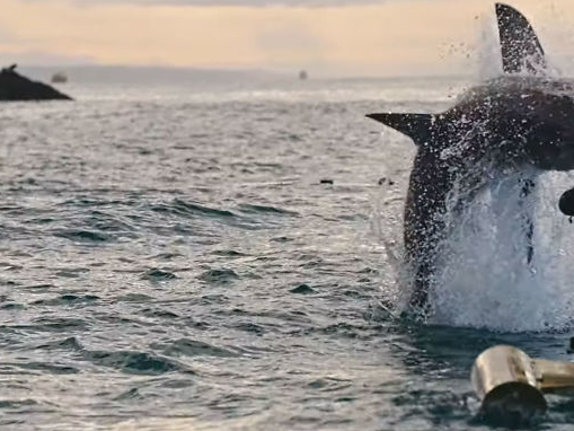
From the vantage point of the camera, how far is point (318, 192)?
29701mm

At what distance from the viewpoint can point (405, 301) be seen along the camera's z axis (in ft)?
49.0

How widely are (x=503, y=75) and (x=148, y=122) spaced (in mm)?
60844

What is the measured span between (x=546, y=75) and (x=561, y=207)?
6.55 ft

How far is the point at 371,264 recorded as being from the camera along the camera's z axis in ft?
61.0

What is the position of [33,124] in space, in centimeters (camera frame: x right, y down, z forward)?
(-1338, -479, 6840)

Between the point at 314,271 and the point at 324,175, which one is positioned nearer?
the point at 314,271

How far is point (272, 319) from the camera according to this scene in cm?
1459

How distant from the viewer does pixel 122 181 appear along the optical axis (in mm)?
31993

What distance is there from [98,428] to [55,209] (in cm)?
1509

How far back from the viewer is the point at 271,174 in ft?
115

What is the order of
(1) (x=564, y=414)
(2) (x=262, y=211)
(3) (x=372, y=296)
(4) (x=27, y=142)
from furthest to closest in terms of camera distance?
(4) (x=27, y=142)
(2) (x=262, y=211)
(3) (x=372, y=296)
(1) (x=564, y=414)

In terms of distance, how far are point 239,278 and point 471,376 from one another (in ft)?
23.1

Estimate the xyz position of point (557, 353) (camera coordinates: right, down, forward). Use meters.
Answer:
(2.66, 1.36, 12.76)

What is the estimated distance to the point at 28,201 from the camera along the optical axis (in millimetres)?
26777

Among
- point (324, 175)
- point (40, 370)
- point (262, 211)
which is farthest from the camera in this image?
point (324, 175)

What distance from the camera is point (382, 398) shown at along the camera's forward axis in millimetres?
11132

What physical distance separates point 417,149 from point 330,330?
2.20 m

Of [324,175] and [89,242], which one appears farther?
[324,175]

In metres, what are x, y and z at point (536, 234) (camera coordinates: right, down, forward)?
(3.12, 0.23, 16.23)

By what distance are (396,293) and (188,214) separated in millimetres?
9443

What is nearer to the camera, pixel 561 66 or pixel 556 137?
pixel 556 137

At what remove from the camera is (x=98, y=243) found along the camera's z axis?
2065 centimetres
